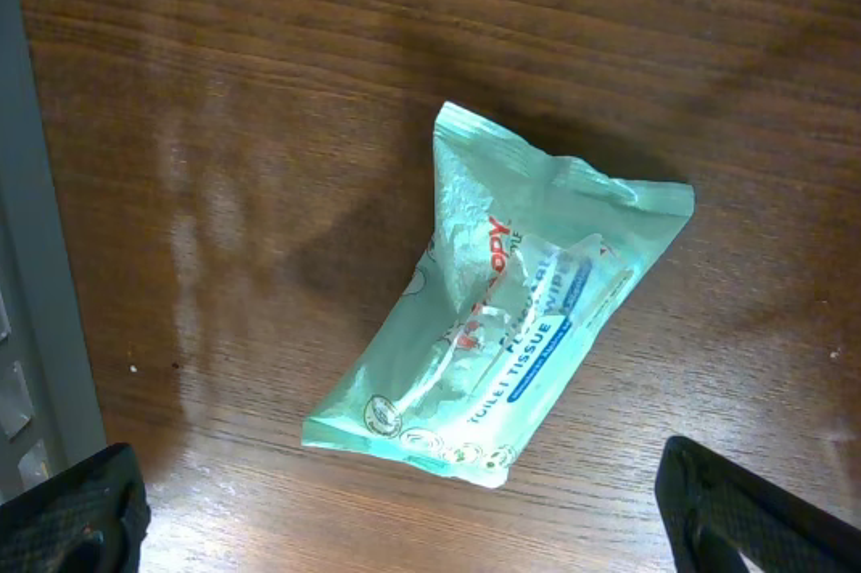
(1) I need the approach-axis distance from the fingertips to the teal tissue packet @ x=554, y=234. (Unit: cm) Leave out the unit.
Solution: 6.5
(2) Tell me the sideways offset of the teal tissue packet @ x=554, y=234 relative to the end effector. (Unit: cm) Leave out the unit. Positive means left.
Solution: -4.2
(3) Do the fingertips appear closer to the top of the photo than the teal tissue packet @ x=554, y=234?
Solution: no
